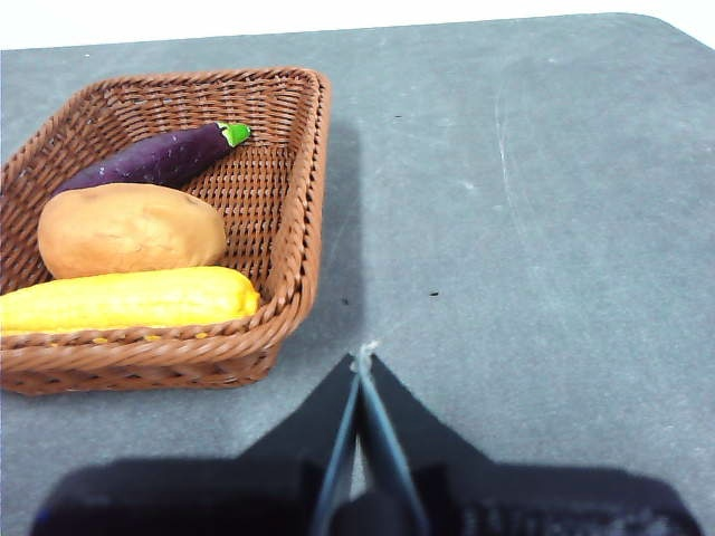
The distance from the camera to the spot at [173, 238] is 25.5 centimeters.
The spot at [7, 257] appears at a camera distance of 28.0 centimeters.
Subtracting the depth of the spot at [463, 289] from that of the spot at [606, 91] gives 19.8 centimeters.
